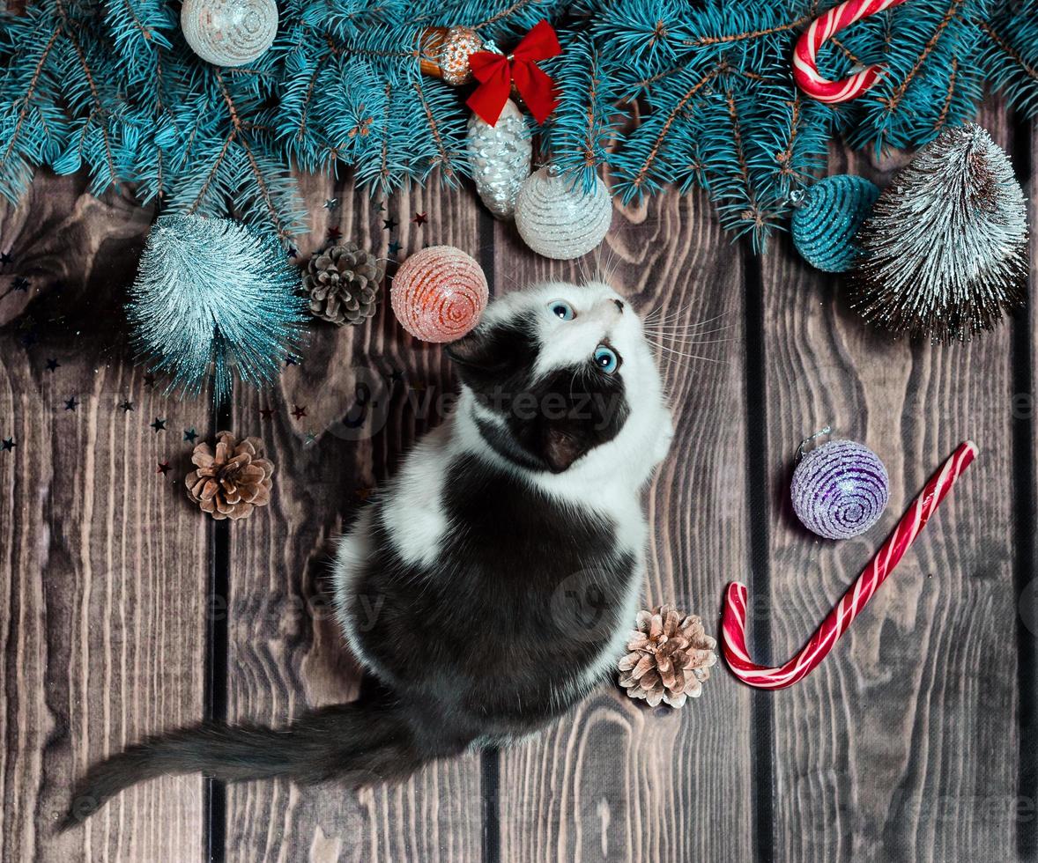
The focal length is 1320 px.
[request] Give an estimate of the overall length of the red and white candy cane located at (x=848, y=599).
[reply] 164 millimeters.
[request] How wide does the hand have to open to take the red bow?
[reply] 51 millimeters.
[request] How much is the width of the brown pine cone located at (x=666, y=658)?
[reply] 48 millimeters.
